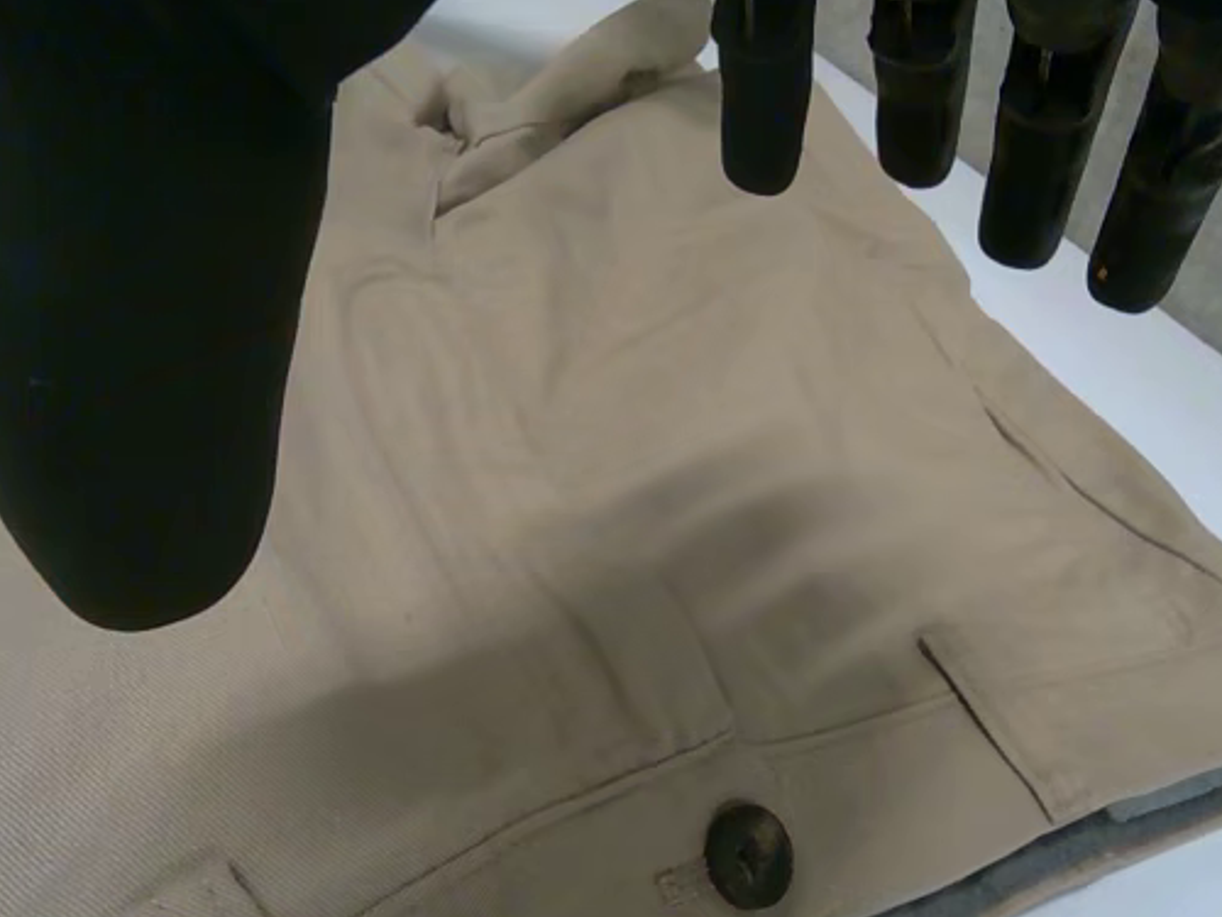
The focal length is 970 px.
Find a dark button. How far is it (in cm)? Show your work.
Position in the image: (749, 852)
Edge pixels: (749, 805), (749, 908)
Size in pixels = 908 - 805 = 103 px
Real size: about 1.8 cm
Distance from the camera = focal length * real size / size in pixels = 970 * 1.8 / 103 = 17.0 cm
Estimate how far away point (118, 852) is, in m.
0.13
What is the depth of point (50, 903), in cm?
12.4
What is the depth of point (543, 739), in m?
0.17
